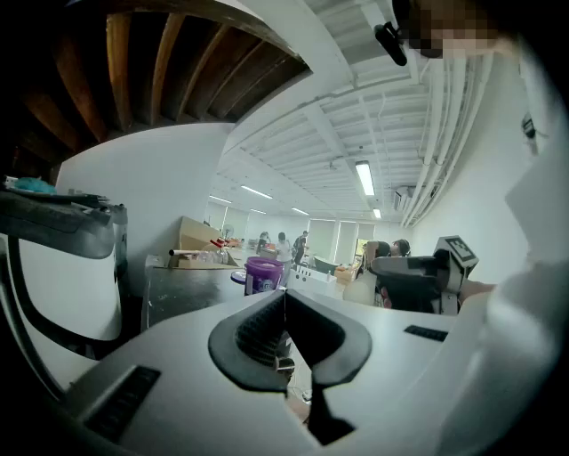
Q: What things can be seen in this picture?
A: A black and white gripper, a purple tub, cardboard boxes, tables, ceiling lights, pipes, wooden beams and a few people are in view.
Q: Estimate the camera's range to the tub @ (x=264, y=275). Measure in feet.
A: 1.6 ft
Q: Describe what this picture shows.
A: It is a wide fisheye view over a gripper in a bright white workroom, with a purple tub on a table nearby and people in the background.
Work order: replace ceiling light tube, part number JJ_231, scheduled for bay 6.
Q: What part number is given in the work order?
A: JJ_231
